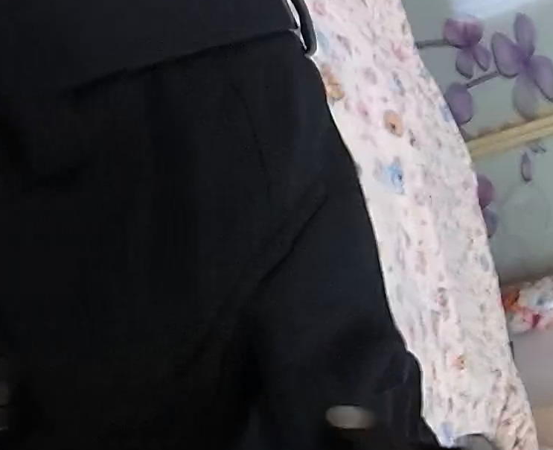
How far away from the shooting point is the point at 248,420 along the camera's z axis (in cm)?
11.7

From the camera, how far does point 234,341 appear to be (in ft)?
0.391

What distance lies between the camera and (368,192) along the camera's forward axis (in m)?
0.353

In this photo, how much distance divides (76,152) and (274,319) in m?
0.076

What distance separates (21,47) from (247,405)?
10.3cm

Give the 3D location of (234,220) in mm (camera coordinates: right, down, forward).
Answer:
(-11, -1, 117)

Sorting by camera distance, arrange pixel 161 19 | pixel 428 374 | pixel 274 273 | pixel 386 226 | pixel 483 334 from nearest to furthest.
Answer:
pixel 161 19
pixel 274 273
pixel 386 226
pixel 428 374
pixel 483 334

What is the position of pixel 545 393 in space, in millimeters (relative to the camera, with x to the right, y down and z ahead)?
(1219, 709, 1664)

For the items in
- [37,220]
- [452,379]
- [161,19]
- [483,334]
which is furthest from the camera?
[483,334]

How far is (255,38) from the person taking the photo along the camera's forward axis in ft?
0.434

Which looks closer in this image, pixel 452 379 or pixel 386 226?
pixel 386 226

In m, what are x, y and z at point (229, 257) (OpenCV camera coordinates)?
(-0.012, 0.008, 0.116)

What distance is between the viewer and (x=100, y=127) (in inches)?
3.51

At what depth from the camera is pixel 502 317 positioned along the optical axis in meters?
1.203

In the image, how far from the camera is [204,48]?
11.2 cm

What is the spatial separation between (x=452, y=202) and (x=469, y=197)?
0.597ft

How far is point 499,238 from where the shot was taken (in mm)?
2195

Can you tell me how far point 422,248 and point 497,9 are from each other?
179.0 cm

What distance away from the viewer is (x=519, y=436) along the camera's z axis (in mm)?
1175

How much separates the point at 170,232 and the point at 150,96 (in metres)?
0.032

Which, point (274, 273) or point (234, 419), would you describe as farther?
point (274, 273)

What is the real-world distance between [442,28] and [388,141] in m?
1.744

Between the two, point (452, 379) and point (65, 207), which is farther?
point (452, 379)
